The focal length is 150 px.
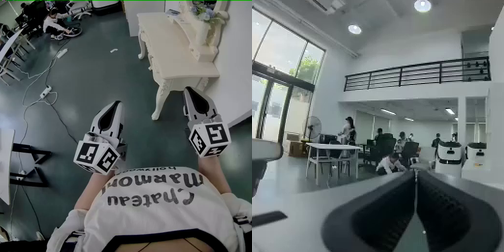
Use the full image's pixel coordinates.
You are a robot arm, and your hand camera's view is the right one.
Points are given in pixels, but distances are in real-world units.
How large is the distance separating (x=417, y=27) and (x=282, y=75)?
538.7cm

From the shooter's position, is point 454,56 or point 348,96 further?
point 348,96

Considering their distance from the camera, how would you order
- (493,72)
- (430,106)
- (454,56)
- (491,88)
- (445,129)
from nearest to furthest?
(491,88) < (493,72) < (454,56) < (430,106) < (445,129)

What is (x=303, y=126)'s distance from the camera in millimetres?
5828

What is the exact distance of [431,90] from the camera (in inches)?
164.46

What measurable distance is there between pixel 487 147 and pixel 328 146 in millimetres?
3238

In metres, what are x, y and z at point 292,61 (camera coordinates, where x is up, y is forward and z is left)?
(2.317, 5.155, 3.439)

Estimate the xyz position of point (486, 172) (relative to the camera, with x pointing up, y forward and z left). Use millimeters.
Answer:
(-630, 1465, -1272)

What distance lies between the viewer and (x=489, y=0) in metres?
2.84

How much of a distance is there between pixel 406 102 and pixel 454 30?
10.391 feet

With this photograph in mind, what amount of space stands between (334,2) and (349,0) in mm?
589

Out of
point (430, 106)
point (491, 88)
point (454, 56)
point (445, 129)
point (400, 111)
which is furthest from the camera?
point (400, 111)

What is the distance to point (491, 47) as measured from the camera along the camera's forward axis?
2.35 m

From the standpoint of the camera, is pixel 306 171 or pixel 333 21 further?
pixel 333 21

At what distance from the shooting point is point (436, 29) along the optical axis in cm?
415.4

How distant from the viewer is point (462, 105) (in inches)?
139.00

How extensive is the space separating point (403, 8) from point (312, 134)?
573.9cm

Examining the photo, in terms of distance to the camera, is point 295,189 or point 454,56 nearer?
point 295,189

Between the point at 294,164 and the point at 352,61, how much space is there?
517.6 cm

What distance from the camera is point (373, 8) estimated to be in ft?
14.62

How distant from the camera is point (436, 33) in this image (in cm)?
422.7

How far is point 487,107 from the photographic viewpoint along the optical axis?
1.96m

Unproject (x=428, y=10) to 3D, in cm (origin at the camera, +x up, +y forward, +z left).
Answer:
(359.1, 343.9, -139.9)
